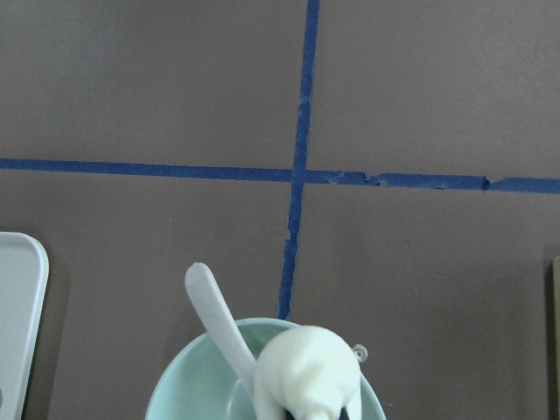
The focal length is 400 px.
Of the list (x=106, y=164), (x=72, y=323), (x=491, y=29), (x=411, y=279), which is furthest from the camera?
(x=106, y=164)

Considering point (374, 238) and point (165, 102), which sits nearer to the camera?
point (374, 238)

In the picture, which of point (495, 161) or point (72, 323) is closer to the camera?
point (495, 161)

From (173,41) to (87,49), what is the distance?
0.291ft

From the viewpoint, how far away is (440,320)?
257 mm

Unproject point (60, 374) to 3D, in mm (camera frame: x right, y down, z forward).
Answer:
(-169, 128, 310)

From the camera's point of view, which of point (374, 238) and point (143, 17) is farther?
point (143, 17)

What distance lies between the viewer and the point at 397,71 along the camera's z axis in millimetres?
300

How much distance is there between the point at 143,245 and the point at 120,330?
6.6cm

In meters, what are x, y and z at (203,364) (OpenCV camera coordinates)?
(-0.047, 0.094, 0.244)

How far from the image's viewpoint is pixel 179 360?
0.233 m

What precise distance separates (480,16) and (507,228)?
15.7 centimetres

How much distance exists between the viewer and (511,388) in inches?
9.46

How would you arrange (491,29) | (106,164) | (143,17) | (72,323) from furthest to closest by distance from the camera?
(143,17) > (106,164) > (72,323) > (491,29)

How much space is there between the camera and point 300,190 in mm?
297

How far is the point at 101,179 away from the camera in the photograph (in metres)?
0.340

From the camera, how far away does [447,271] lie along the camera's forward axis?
0.263 m

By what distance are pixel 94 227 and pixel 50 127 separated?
111 millimetres

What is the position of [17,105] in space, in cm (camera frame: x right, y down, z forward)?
(-24.9, -9.8, 38.2)

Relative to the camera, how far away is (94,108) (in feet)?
1.178

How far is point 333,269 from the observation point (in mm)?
280

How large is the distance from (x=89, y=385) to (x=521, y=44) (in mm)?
399

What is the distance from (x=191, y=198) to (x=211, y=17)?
16.1 cm
